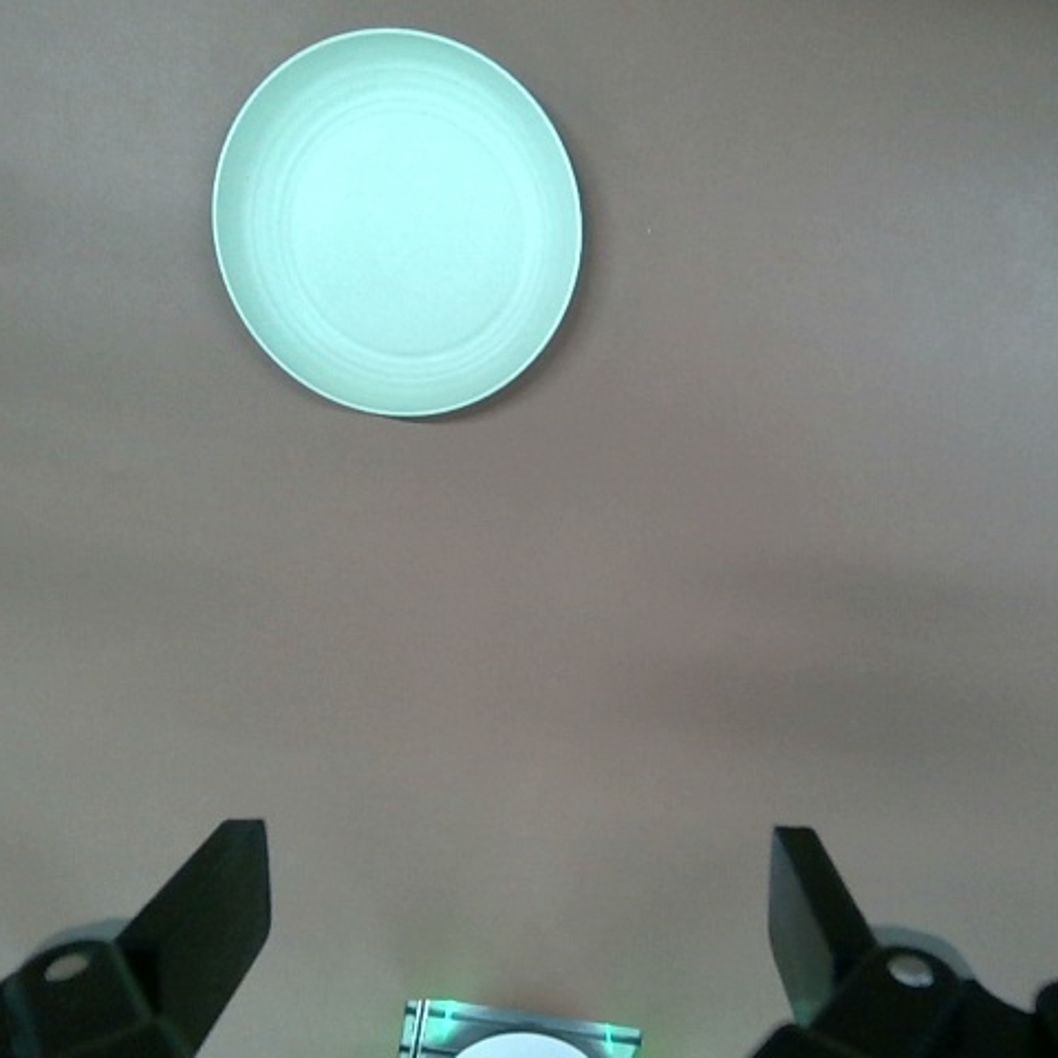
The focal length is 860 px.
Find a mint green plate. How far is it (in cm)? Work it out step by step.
Position in the image: (395, 197)
Edge pixels: (214, 222), (580, 222)
Span in pixels = 580 - 214 = 366 px
Physical span: about 22.6 cm
Depth = focal length * physical span / span in pixels = 860 * 22.6 / 366 = 53.1 cm
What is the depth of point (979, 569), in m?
0.601
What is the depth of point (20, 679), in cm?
61.5
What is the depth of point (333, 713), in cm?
62.4
